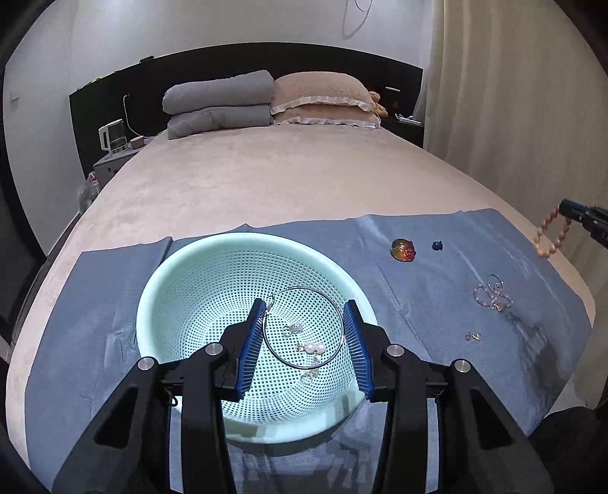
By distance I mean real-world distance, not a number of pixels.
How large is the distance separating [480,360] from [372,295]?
189mm

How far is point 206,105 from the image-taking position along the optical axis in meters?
1.02

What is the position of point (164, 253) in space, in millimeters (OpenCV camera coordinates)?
(-233, 10, 345)

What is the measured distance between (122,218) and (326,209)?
1.585 feet

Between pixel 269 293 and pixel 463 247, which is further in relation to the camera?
pixel 463 247

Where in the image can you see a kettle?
[112, 135]

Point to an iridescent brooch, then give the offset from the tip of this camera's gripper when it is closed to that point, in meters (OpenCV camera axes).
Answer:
[403,249], offset (0.170, -0.030, 0.240)

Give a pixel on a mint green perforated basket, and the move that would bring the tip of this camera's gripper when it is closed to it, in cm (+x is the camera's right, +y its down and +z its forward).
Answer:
(197, 266), offset (-10.8, -1.5, 9.2)

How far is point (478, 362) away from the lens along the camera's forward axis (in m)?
0.22

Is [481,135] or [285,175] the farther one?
[481,135]

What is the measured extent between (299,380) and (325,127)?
1.26 metres

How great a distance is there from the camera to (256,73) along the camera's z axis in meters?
1.09

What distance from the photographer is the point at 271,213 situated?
44.9 centimetres

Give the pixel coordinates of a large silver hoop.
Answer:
(338, 321)

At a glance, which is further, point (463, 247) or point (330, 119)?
point (330, 119)

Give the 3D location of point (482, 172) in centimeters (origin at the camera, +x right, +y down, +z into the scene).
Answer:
(114.2, -47.6, 110.6)

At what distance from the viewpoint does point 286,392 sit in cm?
19.9

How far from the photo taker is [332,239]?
39.1 cm

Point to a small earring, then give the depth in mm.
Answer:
(472,336), 249 mm

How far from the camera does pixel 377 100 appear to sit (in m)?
1.53

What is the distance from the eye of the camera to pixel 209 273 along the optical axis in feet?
0.78

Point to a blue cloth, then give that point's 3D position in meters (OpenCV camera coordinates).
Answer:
(437, 311), at (0.192, 0.092, 0.287)

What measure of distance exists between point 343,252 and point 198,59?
166.6 cm
